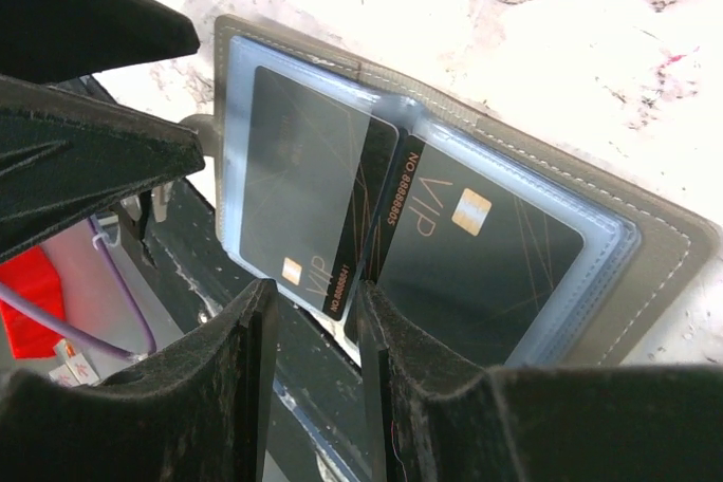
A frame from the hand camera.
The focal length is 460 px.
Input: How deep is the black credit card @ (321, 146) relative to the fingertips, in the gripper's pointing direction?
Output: 3.4 cm
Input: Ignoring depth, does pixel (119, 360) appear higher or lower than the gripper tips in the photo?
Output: Lower
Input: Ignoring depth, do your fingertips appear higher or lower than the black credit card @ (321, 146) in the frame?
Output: Lower
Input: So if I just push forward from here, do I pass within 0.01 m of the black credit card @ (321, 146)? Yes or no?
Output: No
